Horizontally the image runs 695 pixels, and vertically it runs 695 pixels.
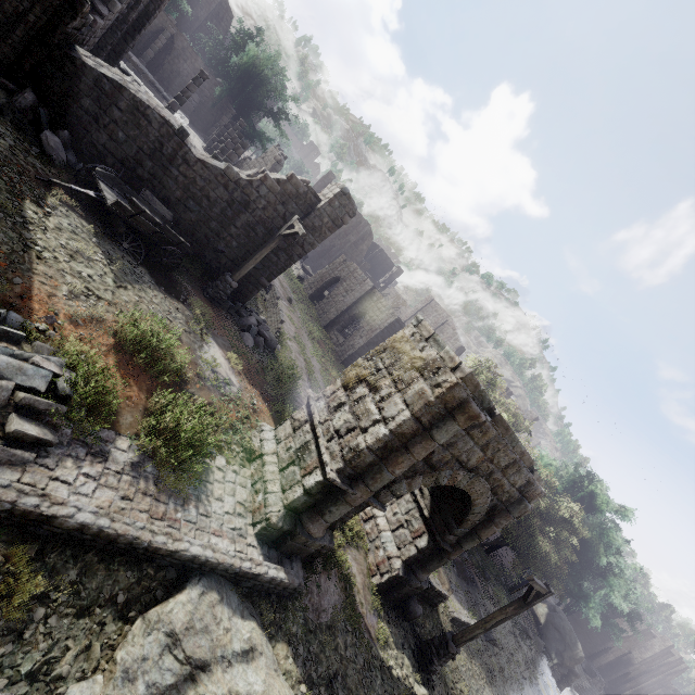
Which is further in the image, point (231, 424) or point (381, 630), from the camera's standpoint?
point (381, 630)

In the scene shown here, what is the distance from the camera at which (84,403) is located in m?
6.14

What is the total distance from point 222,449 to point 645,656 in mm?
81250

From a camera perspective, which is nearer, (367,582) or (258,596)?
(258,596)

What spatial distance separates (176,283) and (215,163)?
488cm

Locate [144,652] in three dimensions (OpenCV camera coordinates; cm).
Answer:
(-303, 456, 520)

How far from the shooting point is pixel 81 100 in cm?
1081

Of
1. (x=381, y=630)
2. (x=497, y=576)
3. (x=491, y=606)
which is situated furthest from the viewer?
(x=497, y=576)

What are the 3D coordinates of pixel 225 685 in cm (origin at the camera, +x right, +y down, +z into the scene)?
(-204, 566, 581)

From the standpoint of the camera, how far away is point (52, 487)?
521 centimetres

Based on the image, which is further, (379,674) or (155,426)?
(379,674)

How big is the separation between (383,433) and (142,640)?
5225 mm

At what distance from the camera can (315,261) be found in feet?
191

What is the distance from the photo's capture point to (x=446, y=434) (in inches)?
305

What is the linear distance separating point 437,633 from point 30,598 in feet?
47.4

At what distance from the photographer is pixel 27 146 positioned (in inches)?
373

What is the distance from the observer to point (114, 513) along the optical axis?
5707 mm

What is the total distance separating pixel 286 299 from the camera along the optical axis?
26188 millimetres

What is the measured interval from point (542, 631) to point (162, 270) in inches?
1908

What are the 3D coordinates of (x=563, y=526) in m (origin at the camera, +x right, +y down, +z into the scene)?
(13.59, 11.26, 21.91)

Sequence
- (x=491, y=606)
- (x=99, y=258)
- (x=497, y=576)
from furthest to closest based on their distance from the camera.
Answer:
(x=497, y=576) → (x=491, y=606) → (x=99, y=258)

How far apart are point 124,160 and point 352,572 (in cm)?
1559

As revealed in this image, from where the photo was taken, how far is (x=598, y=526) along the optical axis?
29047 millimetres
